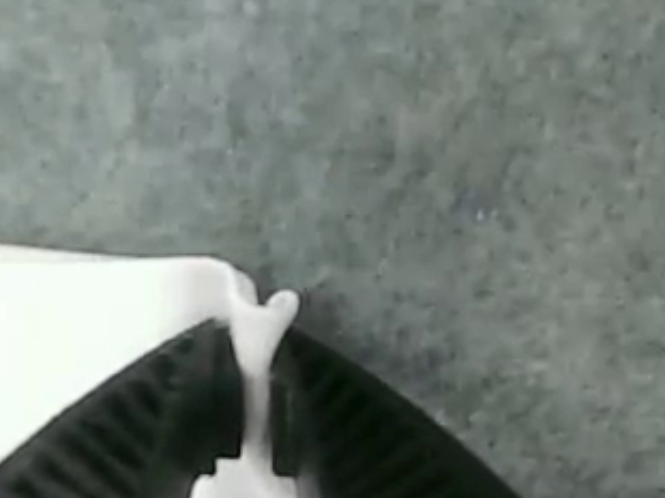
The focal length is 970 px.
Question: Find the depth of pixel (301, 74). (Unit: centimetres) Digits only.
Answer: 11.0

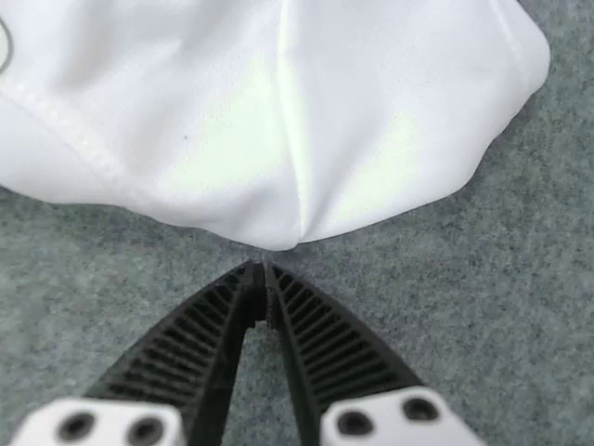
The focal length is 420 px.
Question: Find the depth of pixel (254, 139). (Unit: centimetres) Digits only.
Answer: 11.0

